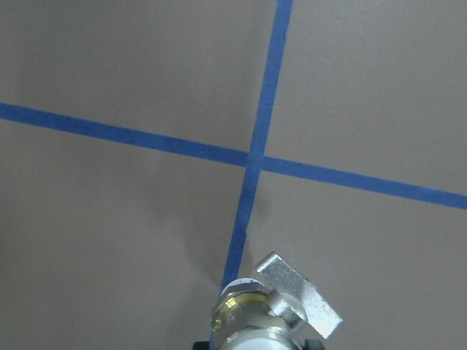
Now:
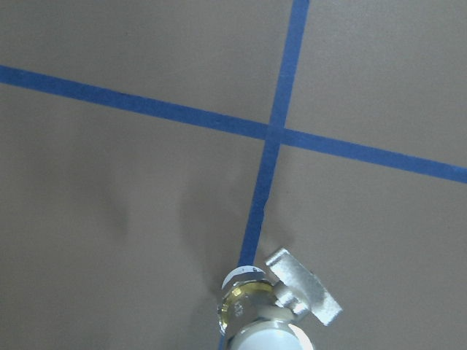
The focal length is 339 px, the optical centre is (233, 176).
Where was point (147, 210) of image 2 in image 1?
[137, 233]
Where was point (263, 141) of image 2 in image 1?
[244, 168]
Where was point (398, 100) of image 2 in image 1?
[370, 128]
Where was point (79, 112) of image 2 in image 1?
[72, 144]
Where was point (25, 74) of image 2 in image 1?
[21, 110]
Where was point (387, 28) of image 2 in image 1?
[359, 61]
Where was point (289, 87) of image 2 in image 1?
[268, 118]
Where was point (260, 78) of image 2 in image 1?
[240, 110]
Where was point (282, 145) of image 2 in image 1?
[262, 171]
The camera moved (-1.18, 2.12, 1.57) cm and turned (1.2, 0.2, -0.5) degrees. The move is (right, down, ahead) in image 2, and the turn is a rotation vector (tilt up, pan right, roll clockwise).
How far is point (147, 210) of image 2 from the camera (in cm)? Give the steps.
Same point in image 1: (137, 233)
Lens distortion: small
Corrected for the turn = (137, 233) rotated by (-1.2, -0.2, 0.5) degrees = (135, 240)
Disparity in y = 240 − 210 = 30 px
Pixels from centre = 240 − 176 = 64 px
Depth = (focal length × move down − pixels from centre × move ahead) / disparity = (339 × 2.12 − 64 × 1.57) / 30 = (718.68 − 100.48) / 30 = 618.2 / 30 = 20.6 cm
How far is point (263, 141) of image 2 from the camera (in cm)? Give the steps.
Same point in image 1: (244, 168)
Lens distortion: small
Corrected for the turn = (244, 168) rotated by (-1.2, -0.2, 0.5) degrees = (243, 175)
Disparity in y = 175 − 141 = 34 px
Pixels from centre = 175 − 176 = -1 px
Depth = (focal length × move down − pixels from centre × move ahead) / disparity = (339 × 2.12 − (-1) × 1.57) / 34 = (718.68 − (-1.57)) / 34 = 720.25 / 34 = 21.2 cm
